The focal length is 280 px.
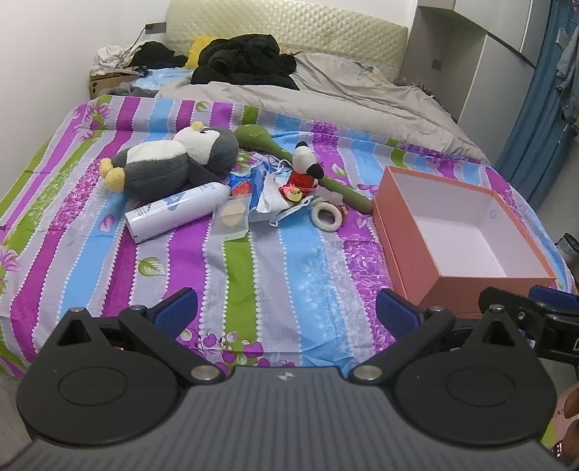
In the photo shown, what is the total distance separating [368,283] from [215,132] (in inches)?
17.87

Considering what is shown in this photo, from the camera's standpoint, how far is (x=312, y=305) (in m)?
0.41

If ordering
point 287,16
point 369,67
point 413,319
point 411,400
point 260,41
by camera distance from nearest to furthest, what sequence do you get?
point 411,400
point 413,319
point 260,41
point 369,67
point 287,16

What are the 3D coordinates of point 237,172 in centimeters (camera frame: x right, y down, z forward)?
(-11.4, -13.7, 58.8)

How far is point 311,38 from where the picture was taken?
162.8 cm

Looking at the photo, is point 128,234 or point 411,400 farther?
point 128,234

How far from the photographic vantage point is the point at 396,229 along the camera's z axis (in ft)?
1.56

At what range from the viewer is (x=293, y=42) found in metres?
1.65

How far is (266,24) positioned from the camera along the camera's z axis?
5.052ft

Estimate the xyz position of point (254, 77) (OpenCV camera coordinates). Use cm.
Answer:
(-14.4, -65.4, 100.6)

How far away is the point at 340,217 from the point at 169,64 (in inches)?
66.38

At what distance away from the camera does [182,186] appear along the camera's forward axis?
0.54 m

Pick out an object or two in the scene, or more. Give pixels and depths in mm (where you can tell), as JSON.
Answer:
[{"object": "long green plush", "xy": [350, 197], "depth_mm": 612}, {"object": "white fluffy ring", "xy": [327, 217]}, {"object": "empty orange box", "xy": [461, 231], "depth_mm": 612}, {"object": "grey duvet", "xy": [325, 95]}, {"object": "clear packet", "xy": [231, 218]}, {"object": "white bottle", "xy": [178, 211], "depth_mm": 473}]

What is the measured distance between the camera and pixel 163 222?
0.46 meters

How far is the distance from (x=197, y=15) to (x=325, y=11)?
0.93m

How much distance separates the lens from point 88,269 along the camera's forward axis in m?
0.38

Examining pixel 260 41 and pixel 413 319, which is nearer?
pixel 413 319

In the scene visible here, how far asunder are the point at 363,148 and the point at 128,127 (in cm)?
75.4
